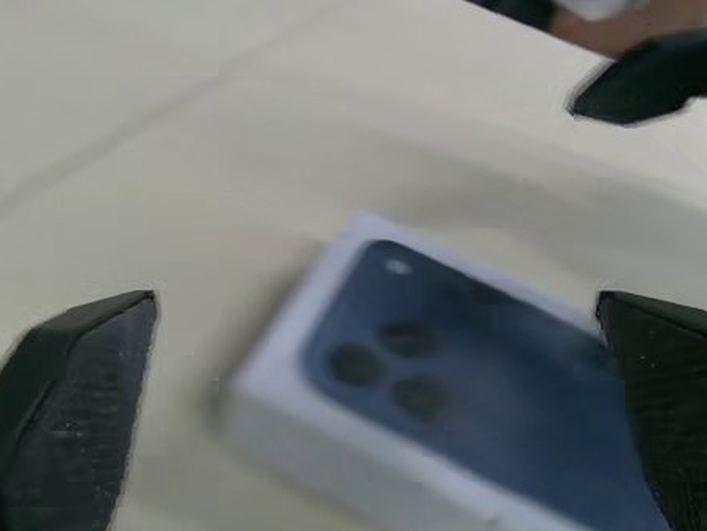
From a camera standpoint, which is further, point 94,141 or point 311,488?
point 94,141

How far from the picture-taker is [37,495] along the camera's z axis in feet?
0.198

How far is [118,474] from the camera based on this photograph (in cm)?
8.0

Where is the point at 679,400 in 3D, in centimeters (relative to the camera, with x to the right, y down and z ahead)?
(4.2, 1.7, 8.2)

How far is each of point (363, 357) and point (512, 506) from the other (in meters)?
0.049

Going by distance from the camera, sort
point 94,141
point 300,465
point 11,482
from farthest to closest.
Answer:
1. point 94,141
2. point 300,465
3. point 11,482

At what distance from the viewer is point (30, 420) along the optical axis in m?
0.060

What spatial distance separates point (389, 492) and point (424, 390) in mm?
27

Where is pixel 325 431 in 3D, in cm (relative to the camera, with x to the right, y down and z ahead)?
(-0.7, 3.8, 14.4)

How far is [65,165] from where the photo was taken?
0.784 ft

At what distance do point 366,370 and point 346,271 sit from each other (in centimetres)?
3.8

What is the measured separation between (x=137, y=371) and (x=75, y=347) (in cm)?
2.1

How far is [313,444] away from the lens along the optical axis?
148 mm

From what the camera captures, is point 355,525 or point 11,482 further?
point 355,525

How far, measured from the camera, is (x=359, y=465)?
14.7 centimetres

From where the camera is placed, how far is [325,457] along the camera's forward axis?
0.489ft

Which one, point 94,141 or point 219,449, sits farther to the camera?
point 94,141

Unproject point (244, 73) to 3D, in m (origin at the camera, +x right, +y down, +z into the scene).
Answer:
(-0.061, -0.108, 0.348)

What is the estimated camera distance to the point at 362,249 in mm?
200

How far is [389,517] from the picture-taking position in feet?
0.502

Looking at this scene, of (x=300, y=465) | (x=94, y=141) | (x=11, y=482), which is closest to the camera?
(x=11, y=482)

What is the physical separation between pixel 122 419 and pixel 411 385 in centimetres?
9.0

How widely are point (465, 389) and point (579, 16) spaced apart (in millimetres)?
922
